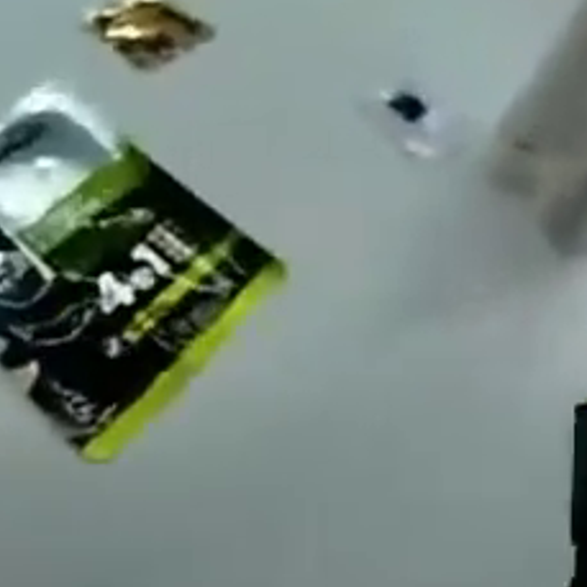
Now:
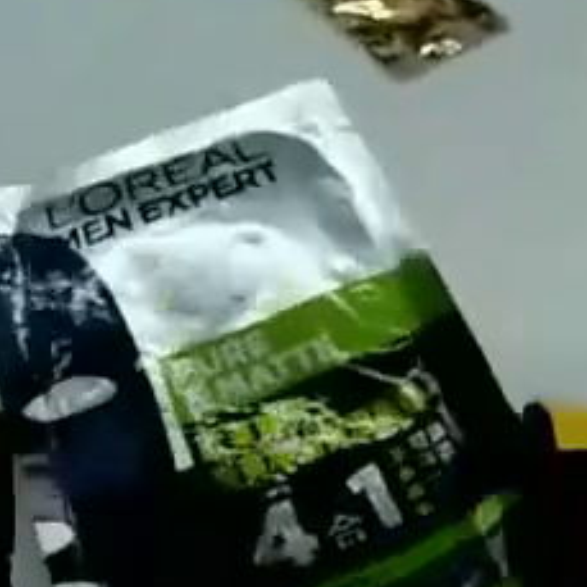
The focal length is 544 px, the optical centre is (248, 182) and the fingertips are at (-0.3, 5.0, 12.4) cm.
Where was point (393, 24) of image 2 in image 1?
[140, 41]
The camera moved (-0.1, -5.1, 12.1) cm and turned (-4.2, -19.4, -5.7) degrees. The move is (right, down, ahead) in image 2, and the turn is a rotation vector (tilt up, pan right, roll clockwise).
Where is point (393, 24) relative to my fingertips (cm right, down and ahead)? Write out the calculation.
Same point in image 1: (140, 41)
Lens distortion: too large to triangulate
Depth ≈ 19.4 cm
Right of the camera ≈ 5.5 cm
Down from the camera ≈ -6.0 cm
Offset = (right, down, depth) - fingertips = (5.5, -6.0, 19.4) - (-0.3, 5.0, 12.4) = (5.8, -11.0, 7.0) cm
If I closed now, would that point be between the fingertips? no
